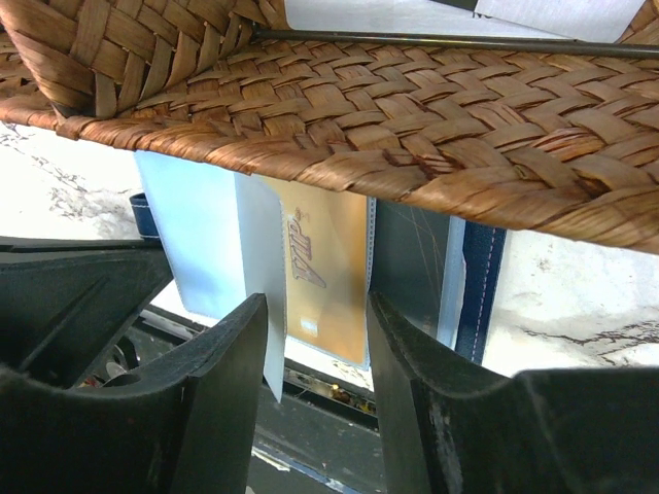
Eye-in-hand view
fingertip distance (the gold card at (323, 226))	1.1 in.
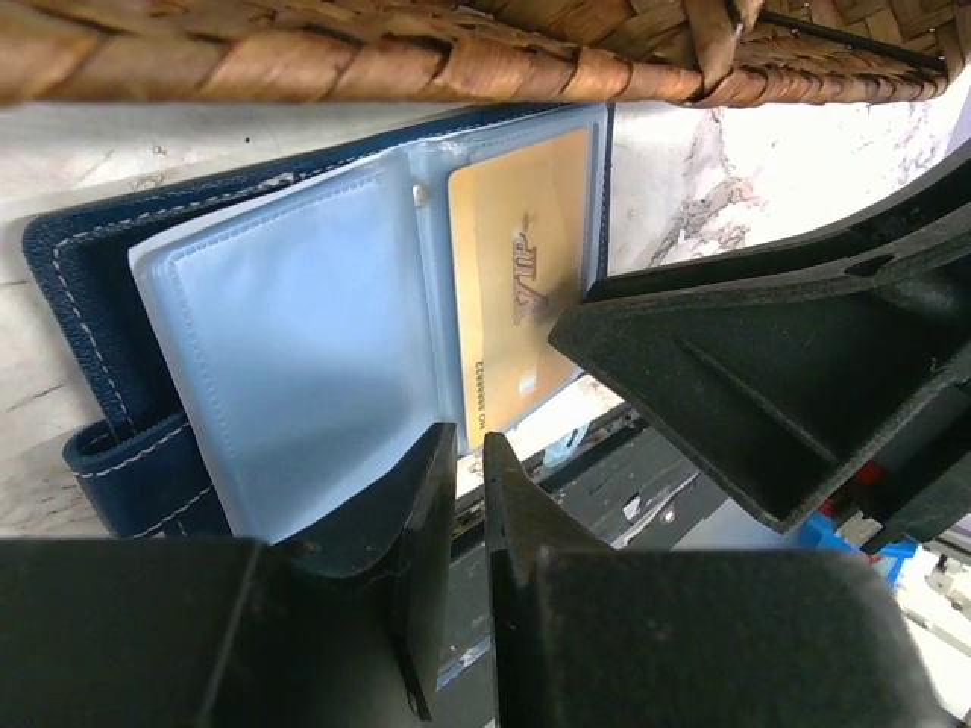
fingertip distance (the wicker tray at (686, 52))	3.9 in.
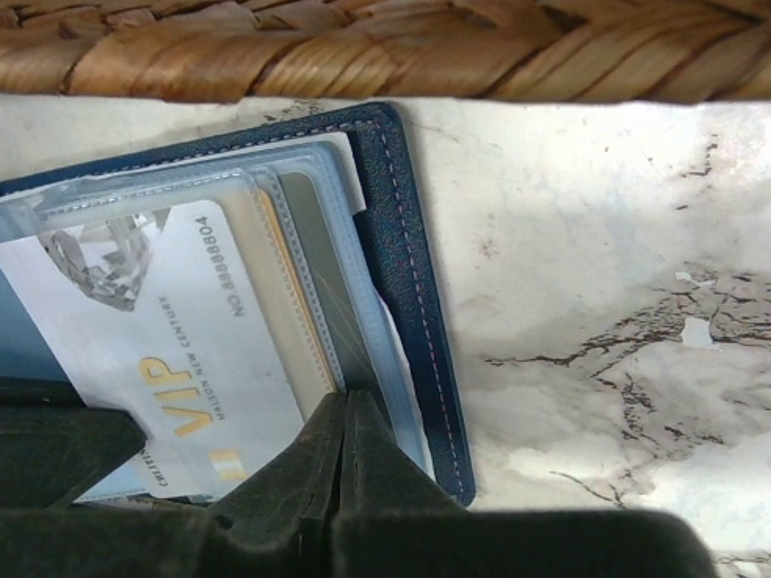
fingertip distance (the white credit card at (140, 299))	2.2 in.
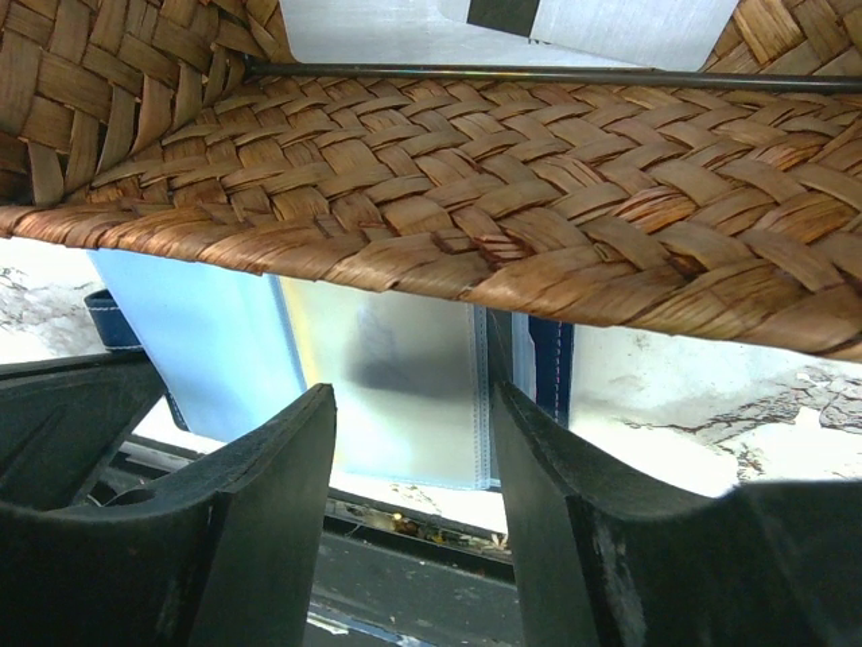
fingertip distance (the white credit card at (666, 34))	4.1 in.
